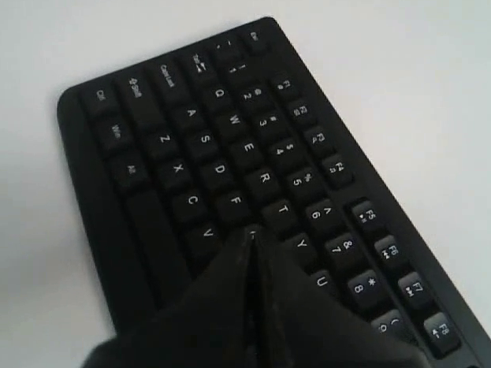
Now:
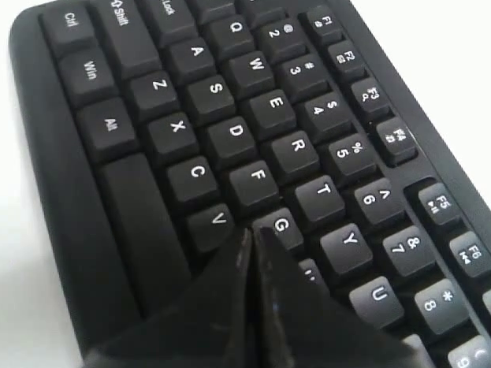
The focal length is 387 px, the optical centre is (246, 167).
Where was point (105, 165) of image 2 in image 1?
[128, 198]
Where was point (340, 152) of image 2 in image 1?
[296, 181]
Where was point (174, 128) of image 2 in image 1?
[176, 170]
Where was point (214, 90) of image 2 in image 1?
[204, 140]
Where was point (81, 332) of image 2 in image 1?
[115, 315]
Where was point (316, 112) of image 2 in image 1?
[278, 152]
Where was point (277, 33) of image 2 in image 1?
[249, 96]
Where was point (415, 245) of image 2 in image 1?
[349, 246]
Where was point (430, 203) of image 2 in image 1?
[361, 216]
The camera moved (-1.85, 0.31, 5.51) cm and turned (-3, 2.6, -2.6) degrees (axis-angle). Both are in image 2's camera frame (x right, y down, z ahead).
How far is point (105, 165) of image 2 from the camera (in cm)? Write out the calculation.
In image 1: (128, 198)
Lens distortion: small
Corrected for the turn = (128, 198) rotated by (3, -2.6, 2.6) degrees = (108, 172)
Parallax in y = 172 − 165 = 7 px, too small to triangulate
Depth by eye ≈ 13.4 cm
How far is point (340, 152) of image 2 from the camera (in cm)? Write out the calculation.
In image 1: (296, 181)
Lens distortion: small
Corrected for the turn = (296, 181) rotated by (3, -2.6, 2.6) degrees = (278, 163)
Parallax in x = 278 − 340 = -62 px
Pixels from centre = 278 − 246 = 32 px
Depth = (focal length × move right − pixels from centre × move ahead) ÷ parallax = (387 × (-1.85) − 32 × 5.51) ÷ (-62) = (-715.95 − 176.32) ÷ (-62) = -892.27 ÷ (-62) = 14.4 cm
